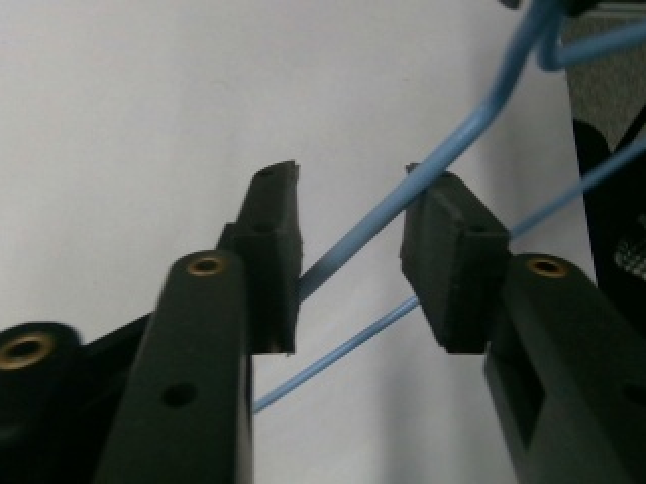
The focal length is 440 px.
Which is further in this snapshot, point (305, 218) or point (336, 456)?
point (305, 218)

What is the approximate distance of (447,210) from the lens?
3.54 inches

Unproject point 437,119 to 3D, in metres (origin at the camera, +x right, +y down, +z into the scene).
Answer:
(0.068, -0.073, 0.260)

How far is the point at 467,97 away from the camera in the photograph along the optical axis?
26.5 centimetres

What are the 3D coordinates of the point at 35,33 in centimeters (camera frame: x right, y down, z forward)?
(-20.1, -14.6, 30.6)

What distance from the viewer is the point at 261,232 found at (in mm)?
85

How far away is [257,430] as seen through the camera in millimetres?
199

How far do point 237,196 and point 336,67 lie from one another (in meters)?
0.108

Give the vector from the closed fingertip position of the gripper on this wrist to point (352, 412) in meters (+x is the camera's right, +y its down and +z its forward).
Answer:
(0.008, 0.083, 0.092)

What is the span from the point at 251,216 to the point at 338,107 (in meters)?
0.194

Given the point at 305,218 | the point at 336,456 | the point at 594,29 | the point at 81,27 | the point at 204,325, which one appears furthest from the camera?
the point at 594,29

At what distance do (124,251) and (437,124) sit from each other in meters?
0.192

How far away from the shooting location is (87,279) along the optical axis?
23.2 cm

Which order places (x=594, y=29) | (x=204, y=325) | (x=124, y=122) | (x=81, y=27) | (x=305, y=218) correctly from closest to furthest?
(x=204, y=325), (x=305, y=218), (x=124, y=122), (x=81, y=27), (x=594, y=29)

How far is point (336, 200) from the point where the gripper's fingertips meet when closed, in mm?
137

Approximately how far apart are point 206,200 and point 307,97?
0.090 metres

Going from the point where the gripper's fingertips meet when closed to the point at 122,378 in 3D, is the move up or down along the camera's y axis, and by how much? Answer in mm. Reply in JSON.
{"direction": "down", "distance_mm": 26}

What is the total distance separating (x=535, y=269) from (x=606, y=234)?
0.817 feet

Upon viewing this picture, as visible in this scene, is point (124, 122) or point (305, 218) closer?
point (305, 218)

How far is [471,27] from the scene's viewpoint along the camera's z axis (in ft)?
0.941

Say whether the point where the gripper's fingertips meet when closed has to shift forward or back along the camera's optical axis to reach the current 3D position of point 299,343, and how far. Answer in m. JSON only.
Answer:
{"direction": "forward", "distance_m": 0.106}

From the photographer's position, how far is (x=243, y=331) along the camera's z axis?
65mm

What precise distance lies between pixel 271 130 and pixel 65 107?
0.135m

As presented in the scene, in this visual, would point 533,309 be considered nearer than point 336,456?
Yes

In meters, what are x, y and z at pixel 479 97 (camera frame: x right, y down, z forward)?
(0.095, -0.088, 0.265)

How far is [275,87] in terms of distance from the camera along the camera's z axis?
0.905 ft

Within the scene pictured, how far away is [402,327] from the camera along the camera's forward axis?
0.214 m
